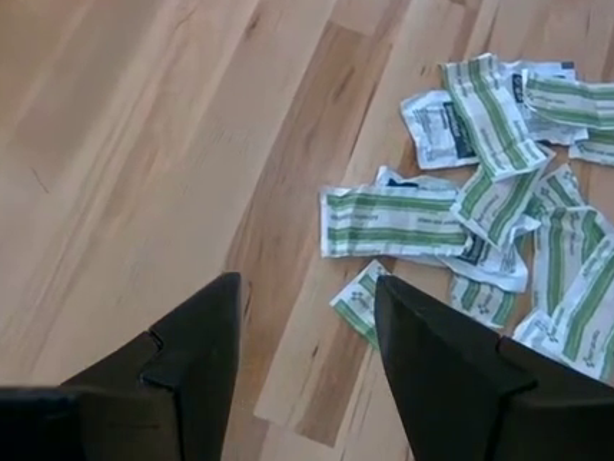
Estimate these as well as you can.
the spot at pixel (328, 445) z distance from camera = 23.4 cm
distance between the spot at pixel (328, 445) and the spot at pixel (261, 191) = 13.7 cm
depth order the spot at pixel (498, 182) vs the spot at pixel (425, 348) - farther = the spot at pixel (498, 182)
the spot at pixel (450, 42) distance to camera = 30.0 cm
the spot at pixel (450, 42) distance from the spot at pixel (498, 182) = 9.8 cm
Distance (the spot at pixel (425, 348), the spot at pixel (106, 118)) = 23.2 cm
